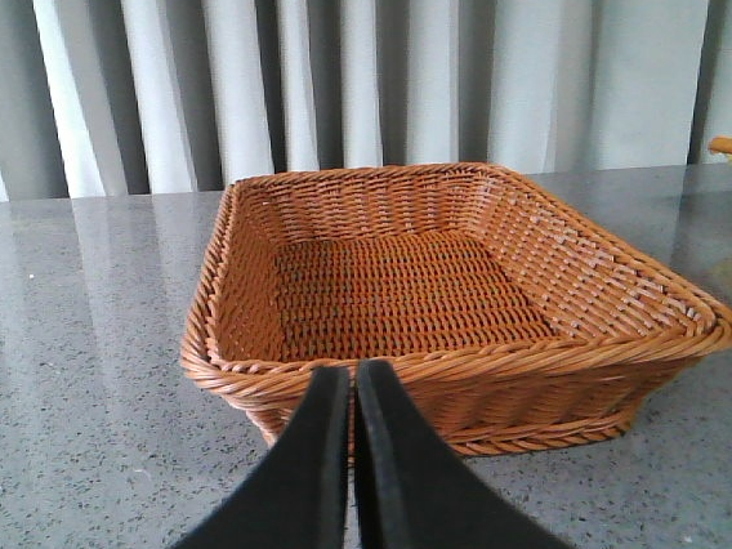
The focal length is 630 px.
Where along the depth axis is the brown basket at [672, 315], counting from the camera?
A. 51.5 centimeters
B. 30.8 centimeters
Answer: B
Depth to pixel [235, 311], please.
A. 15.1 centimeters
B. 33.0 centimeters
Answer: B
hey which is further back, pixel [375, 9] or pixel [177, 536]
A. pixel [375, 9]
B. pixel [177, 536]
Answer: A
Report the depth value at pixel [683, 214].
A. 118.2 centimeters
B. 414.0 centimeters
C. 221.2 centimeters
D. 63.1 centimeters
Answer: D
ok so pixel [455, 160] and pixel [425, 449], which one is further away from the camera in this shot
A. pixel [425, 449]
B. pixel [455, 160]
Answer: B
